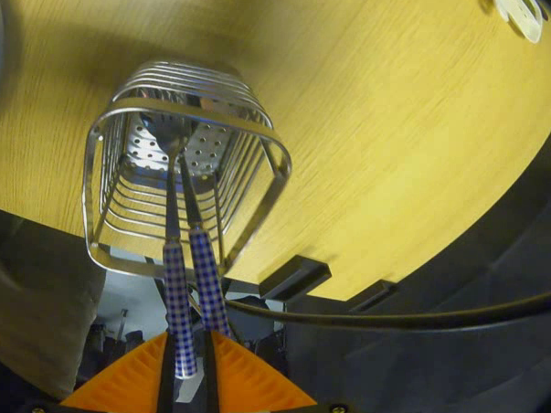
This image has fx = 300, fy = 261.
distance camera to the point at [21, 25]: 10.9cm
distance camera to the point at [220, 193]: 23.6cm
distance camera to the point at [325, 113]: 21.1cm
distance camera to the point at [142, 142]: 19.4cm
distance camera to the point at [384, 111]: 21.4cm
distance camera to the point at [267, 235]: 30.0cm
